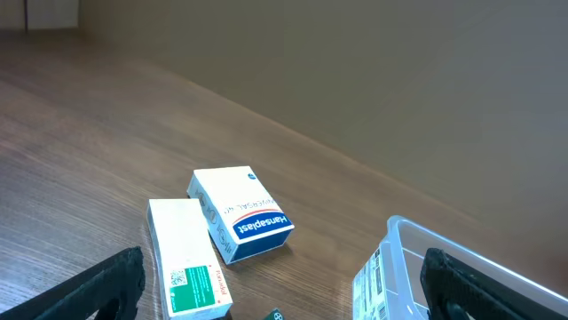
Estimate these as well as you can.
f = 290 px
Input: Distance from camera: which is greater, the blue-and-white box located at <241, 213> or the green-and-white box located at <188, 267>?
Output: Probably the blue-and-white box.
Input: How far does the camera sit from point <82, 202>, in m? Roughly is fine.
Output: That's 0.28 metres.
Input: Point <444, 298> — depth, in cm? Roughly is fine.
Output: Roughly 8 centimetres.
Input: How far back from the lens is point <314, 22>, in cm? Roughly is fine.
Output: Point <314, 22> sits about 53 centimetres away.
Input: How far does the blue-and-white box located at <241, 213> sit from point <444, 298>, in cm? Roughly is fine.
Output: Close to 24 centimetres.
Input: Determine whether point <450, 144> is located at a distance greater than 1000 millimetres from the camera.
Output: no
